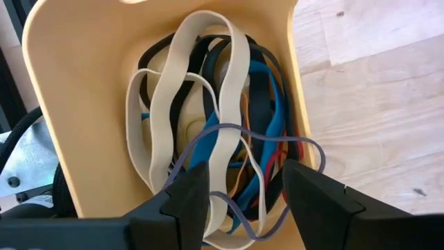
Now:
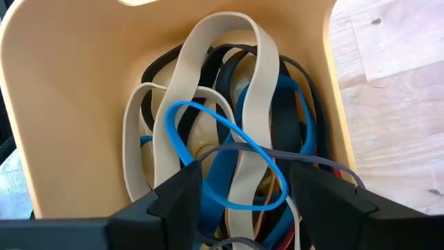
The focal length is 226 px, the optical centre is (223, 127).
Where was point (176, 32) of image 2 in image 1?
[166, 24]
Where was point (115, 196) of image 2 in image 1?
[120, 162]
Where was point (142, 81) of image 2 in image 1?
[139, 66]
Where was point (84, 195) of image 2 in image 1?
[97, 160]
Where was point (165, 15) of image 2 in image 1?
[158, 10]
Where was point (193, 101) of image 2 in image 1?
[184, 83]
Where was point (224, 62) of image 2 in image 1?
[209, 50]
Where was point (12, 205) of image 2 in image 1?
[32, 172]
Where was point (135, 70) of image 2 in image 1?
[132, 56]
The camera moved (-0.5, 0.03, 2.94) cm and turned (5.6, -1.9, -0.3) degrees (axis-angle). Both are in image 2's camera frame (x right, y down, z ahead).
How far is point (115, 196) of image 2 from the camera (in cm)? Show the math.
Match in image 1: (120, 162)
Lens distortion: small
Corrected for the turn = (120, 162) rotated by (-5.6, 1.9, 0.3) degrees = (127, 184)
Parallax in x = 127 − 115 = 12 px
Pixels from centre = 127 − 223 = -96 px
Depth = (focal length × move right − pixels from centre × move ahead) / parallax = (226 × (-0.5) − (-96) × 2.94) / 12 = (-113 − (-282.24)) / 12 = 169.24 / 12 = 14.1 cm
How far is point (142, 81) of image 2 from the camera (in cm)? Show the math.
Match in image 1: (139, 66)
Lens distortion: small
Corrected for the turn = (139, 66) rotated by (-5.6, 1.9, 0.3) degrees = (149, 89)
Parallax in y = 89 − 81 = 8 px, too small to triangulate
Estimated depth ≈ 15.4 cm
